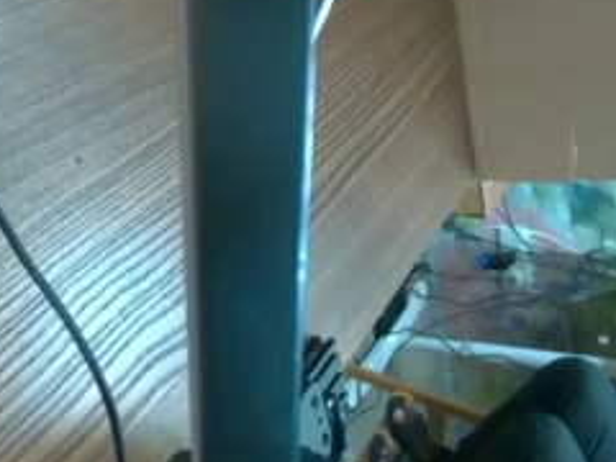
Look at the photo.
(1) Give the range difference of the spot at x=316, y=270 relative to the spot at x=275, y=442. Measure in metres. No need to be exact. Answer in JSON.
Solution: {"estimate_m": 0.59}
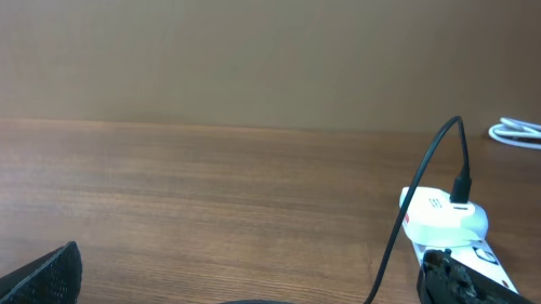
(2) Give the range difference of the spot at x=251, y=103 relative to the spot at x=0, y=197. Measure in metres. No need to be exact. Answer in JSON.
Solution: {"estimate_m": 0.19}
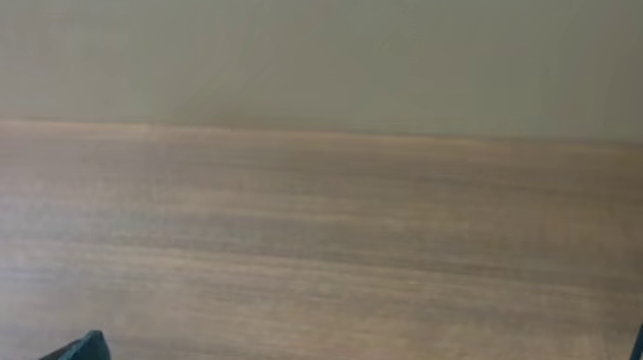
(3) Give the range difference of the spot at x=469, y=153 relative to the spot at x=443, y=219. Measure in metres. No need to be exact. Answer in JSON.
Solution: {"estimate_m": 0.11}
